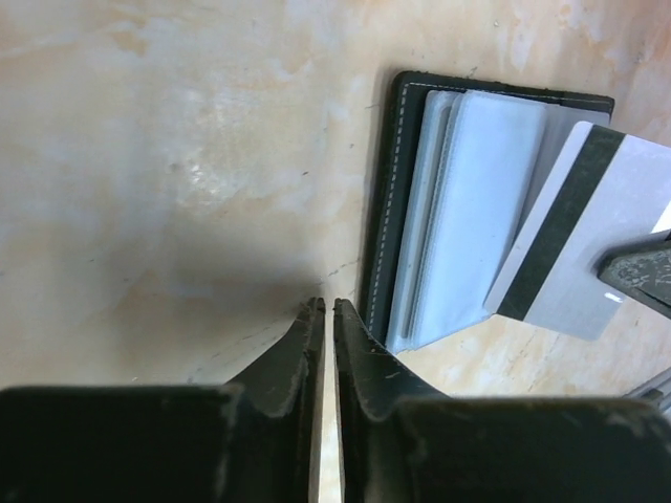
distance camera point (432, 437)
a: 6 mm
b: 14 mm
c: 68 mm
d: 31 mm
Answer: d
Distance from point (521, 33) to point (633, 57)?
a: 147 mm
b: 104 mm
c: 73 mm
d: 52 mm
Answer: b
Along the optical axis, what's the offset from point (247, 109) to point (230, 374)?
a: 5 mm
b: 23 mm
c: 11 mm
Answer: b
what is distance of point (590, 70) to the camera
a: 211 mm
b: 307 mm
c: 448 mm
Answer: a
